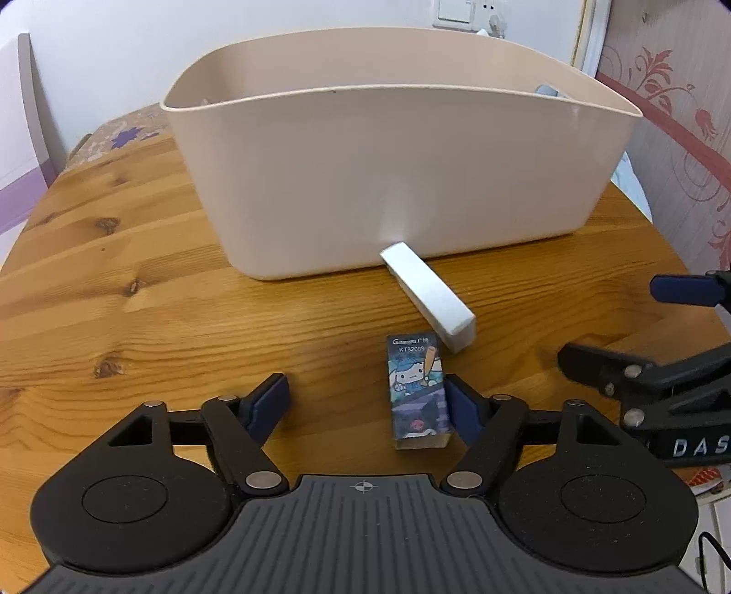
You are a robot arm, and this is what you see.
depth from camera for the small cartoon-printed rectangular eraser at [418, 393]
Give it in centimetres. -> 13.4 cm
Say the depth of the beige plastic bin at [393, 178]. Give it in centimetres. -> 14.6 cm
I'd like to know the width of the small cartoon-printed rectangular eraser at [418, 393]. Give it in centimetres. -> 2.2 cm
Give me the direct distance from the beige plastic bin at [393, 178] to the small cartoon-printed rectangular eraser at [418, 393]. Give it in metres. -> 0.094 m
